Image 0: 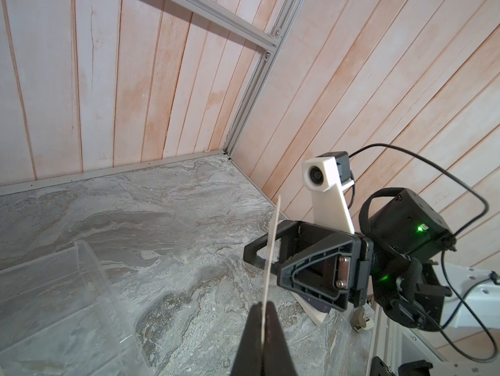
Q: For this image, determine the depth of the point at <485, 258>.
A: 48.8 centimeters
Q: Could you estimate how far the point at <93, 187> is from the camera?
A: 46.9 centimeters
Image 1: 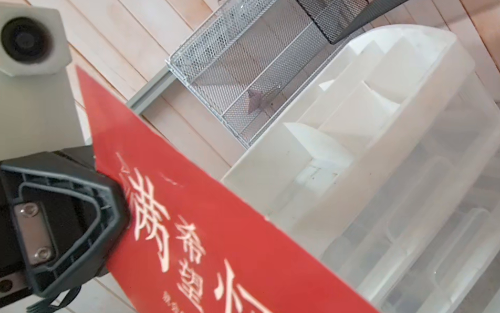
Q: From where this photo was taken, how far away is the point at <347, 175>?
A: 26.0 centimeters
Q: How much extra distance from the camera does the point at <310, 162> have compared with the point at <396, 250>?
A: 12.8 centimeters
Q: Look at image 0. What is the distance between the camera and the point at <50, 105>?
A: 39.1 centimeters
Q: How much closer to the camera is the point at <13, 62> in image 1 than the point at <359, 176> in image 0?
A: 41.2 centimeters
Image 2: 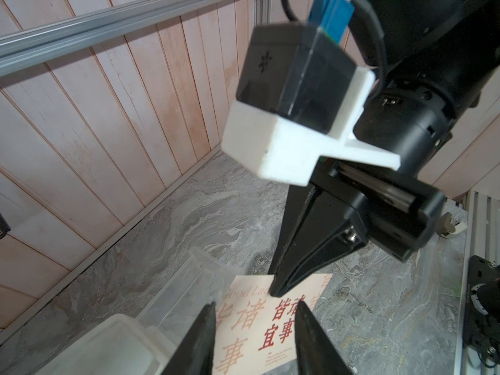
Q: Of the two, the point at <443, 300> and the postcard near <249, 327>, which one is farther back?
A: the point at <443, 300>
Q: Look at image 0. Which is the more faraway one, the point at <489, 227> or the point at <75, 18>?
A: the point at <489, 227>
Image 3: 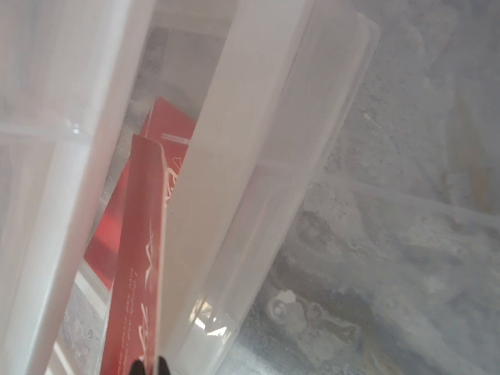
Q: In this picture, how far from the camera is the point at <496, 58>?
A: 15.9 centimeters
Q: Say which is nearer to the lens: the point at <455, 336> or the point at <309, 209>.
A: the point at <455, 336>
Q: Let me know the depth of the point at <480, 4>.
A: 16.2 centimeters
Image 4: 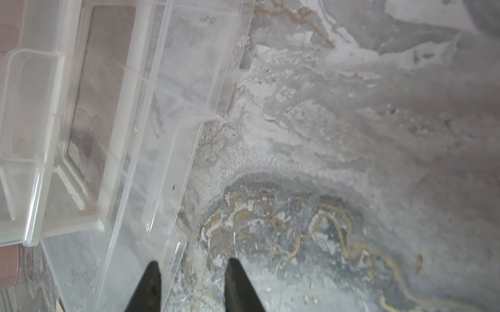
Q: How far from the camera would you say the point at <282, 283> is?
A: 16.4 centimeters
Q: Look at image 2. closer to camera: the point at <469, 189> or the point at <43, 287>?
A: the point at <43, 287>
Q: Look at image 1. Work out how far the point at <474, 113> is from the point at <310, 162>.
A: 18.7 centimeters
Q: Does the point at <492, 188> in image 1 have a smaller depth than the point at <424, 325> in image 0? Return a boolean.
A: false
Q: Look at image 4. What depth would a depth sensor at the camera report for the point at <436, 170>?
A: 12.3 centimeters
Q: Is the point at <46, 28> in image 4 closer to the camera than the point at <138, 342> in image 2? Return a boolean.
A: true
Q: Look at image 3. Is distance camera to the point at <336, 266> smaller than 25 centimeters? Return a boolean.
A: true
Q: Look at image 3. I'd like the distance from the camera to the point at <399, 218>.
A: 16.8 centimeters
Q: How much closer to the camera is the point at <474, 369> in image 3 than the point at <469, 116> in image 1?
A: 12.4 centimeters
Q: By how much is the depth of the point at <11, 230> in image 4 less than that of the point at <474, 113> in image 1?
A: 7.8 centimeters
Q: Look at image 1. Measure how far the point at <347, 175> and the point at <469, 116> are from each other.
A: 12.7 centimeters
